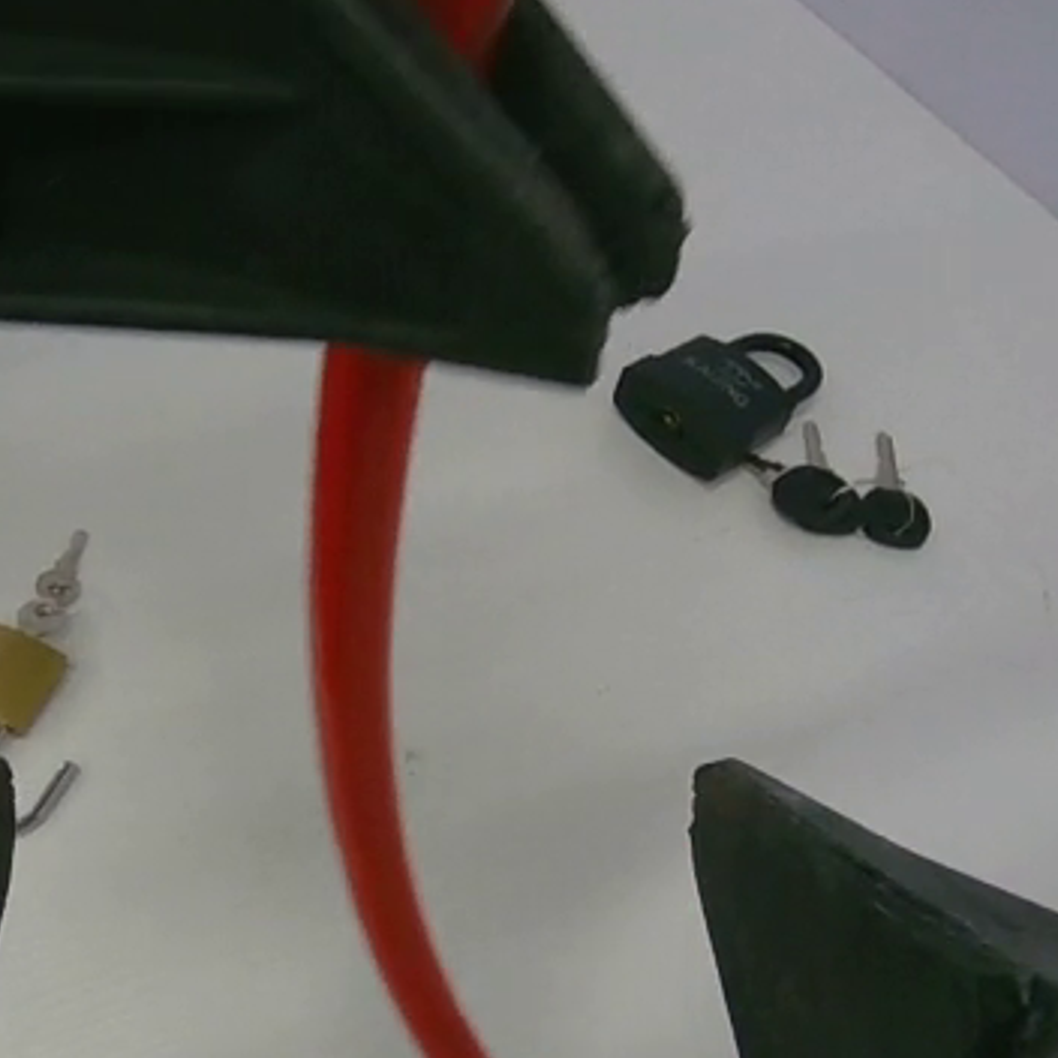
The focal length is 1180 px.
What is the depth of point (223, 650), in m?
0.410
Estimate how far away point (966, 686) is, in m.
0.418
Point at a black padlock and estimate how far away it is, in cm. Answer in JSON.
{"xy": [701, 404], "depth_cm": 45.8}
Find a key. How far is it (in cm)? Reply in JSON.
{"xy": [897, 518], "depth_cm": 45.4}
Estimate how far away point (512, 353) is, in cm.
11.2
